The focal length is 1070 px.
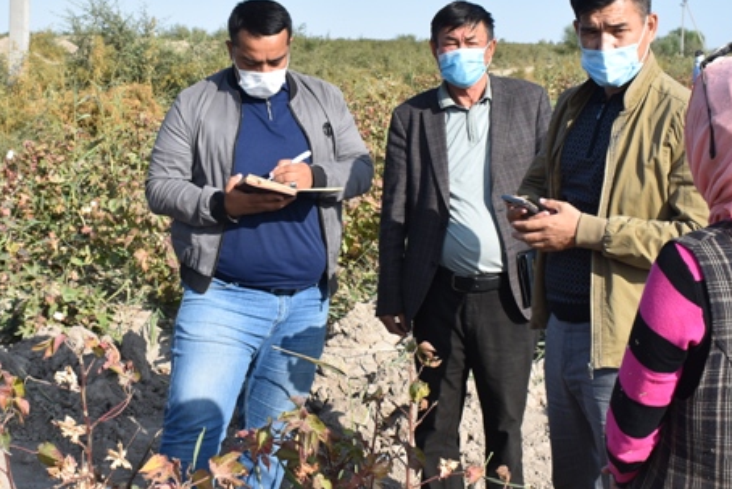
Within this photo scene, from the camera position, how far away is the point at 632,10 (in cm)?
291

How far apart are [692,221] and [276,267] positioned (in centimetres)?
119

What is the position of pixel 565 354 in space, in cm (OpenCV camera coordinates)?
(53, 29, 293)

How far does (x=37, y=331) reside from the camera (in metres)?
5.11

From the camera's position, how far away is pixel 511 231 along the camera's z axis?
11.2ft

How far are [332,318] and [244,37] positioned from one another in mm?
2734

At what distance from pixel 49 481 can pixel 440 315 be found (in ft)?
5.50

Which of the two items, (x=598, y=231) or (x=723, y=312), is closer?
(x=723, y=312)

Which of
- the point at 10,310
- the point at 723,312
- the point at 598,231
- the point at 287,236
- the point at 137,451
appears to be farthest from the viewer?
the point at 10,310

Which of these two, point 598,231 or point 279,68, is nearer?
point 598,231

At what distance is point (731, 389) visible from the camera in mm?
1873

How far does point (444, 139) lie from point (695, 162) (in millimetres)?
1560

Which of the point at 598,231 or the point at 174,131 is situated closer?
the point at 598,231

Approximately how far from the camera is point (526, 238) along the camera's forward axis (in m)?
2.82

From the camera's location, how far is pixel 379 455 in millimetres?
2365

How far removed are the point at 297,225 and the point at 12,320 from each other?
8.46 ft

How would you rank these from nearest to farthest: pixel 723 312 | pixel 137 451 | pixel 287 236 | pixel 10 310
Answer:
pixel 723 312
pixel 287 236
pixel 137 451
pixel 10 310

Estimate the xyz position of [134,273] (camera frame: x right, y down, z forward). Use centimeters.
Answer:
(-120, 15, 548)

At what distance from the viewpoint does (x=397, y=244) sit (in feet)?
11.6

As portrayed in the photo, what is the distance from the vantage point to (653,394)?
1.91 metres

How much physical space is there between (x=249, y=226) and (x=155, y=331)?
6.62 ft

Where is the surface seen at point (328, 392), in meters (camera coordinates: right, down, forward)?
(-0.17, 0.64, 4.70)

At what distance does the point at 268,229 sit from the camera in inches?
127
